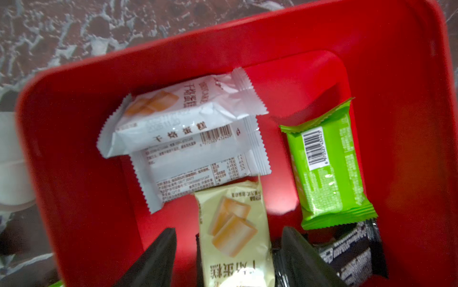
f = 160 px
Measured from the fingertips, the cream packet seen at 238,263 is 0.8 inches away.
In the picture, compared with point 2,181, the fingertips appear lower.
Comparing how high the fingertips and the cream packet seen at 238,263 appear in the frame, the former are higher.
